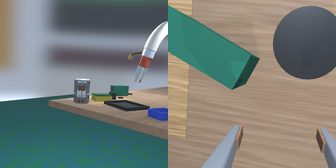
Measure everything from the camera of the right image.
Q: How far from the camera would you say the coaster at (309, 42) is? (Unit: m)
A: It's roughly 0.209 m from the lens.
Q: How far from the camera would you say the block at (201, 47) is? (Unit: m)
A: It's roughly 0.176 m from the lens.
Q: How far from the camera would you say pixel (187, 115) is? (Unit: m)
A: It's roughly 0.259 m from the lens.
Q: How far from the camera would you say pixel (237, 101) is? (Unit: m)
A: It's roughly 0.241 m from the lens.
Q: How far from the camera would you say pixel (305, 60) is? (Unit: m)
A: It's roughly 0.212 m from the lens.
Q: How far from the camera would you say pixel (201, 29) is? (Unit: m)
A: It's roughly 0.174 m from the lens.
